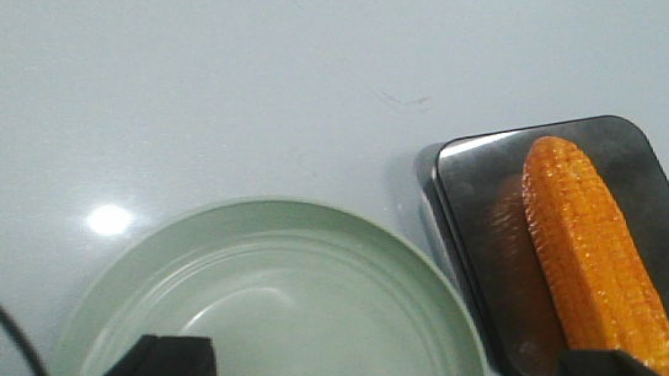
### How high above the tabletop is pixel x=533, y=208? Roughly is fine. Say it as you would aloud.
Fifty-eight millimetres

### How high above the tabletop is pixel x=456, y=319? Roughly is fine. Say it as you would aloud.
Twenty-seven millimetres

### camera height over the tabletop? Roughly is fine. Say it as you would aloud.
Three hundred twelve millimetres

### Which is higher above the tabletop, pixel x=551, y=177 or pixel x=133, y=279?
Pixel x=551, y=177

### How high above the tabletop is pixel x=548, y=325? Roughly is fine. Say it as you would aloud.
Thirty-seven millimetres

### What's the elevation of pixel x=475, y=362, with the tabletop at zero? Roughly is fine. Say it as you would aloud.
Twenty-eight millimetres

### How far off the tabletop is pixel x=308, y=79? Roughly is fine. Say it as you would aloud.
Zero millimetres

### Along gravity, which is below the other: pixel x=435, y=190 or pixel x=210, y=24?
Pixel x=210, y=24

